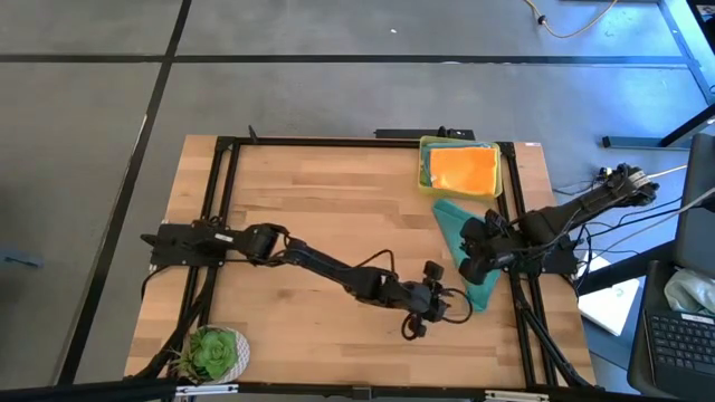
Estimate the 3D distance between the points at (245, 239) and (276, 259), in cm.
10.0
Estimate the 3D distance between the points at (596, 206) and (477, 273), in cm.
27.7
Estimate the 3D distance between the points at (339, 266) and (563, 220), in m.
0.459
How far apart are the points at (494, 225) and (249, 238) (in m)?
0.575
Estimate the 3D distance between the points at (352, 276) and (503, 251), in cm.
31.4
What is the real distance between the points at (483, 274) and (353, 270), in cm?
30.5
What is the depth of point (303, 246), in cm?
74.0
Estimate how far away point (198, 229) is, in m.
0.911
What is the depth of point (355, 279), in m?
0.775
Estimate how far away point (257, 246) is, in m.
0.748
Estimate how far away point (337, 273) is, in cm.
76.4
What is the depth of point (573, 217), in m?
0.693
